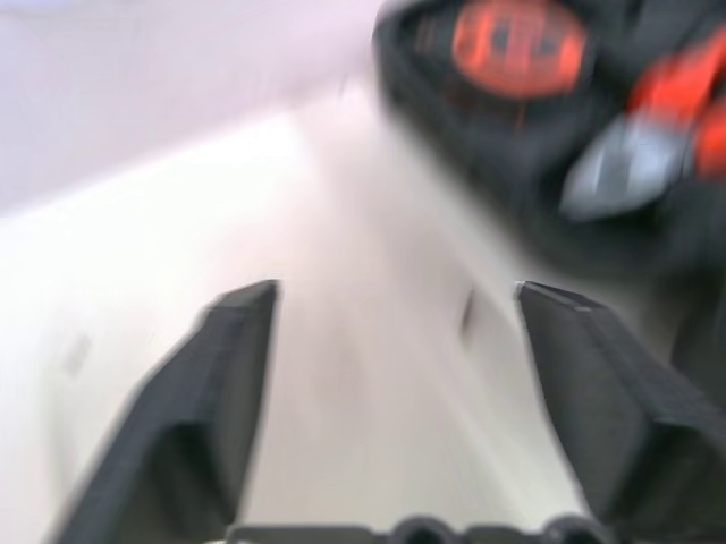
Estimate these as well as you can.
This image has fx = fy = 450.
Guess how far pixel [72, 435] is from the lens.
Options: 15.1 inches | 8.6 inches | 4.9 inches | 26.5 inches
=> 4.9 inches
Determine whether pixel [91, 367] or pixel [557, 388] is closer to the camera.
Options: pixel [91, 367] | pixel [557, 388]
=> pixel [557, 388]
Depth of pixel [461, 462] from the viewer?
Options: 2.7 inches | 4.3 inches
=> 4.3 inches
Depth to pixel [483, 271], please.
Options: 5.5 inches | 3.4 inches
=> 5.5 inches
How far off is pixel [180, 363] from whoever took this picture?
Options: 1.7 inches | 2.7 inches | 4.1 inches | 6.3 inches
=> 2.7 inches
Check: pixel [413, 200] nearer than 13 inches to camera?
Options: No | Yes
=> Yes
